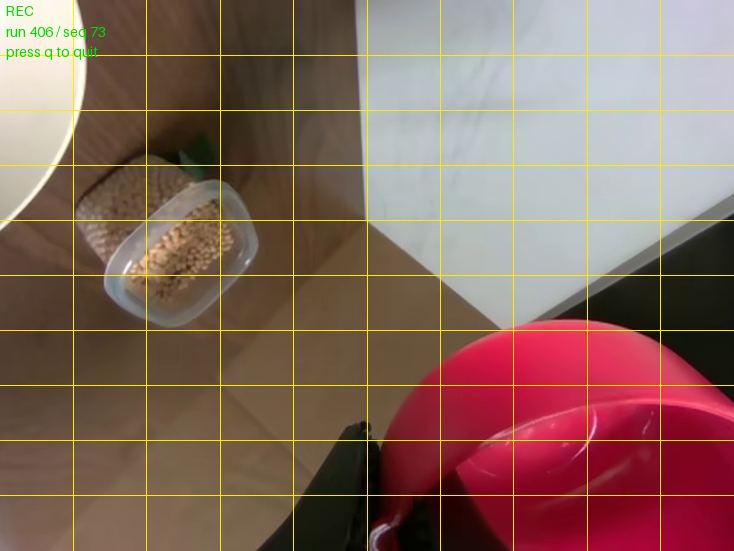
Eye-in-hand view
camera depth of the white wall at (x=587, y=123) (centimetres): 38
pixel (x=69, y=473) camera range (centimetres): 71
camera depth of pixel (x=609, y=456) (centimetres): 10
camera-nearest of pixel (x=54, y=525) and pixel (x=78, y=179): pixel (x=78, y=179)
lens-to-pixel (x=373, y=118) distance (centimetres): 64
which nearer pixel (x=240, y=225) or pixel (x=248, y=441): pixel (x=240, y=225)
